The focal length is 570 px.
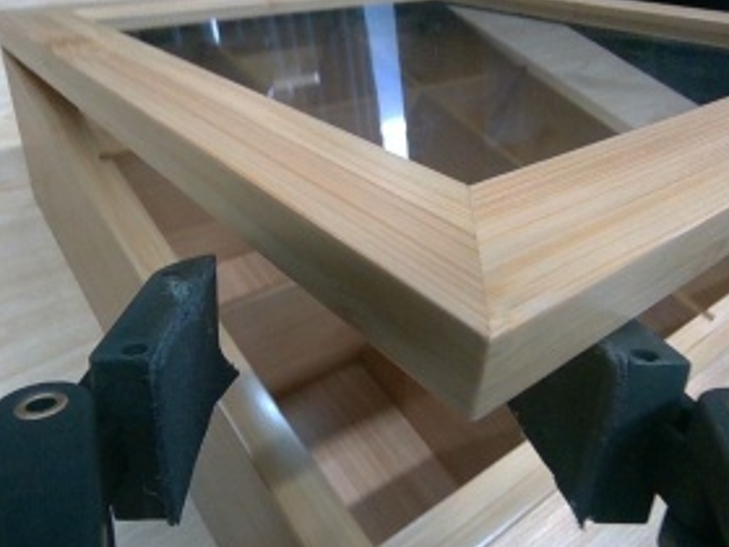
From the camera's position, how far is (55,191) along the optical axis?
0.654 feet

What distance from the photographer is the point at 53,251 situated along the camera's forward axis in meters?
0.23

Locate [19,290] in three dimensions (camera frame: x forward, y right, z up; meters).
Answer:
(0.215, -0.140, -0.007)

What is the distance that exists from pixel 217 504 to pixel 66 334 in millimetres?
101

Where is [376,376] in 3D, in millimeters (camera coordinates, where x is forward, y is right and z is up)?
(222, 4, -40)

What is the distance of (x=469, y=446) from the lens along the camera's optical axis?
195 mm

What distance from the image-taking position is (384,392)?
0.723 ft

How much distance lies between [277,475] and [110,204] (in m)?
0.09

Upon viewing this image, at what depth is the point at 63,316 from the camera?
0.695 ft

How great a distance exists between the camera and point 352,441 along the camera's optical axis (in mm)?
203

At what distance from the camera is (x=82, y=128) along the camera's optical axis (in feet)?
0.57

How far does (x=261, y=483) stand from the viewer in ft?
0.36

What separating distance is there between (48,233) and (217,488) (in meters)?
0.16

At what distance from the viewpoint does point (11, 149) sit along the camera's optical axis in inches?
10.57

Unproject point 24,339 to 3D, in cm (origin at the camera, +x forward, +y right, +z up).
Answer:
(20.1, -12.9, -2.5)
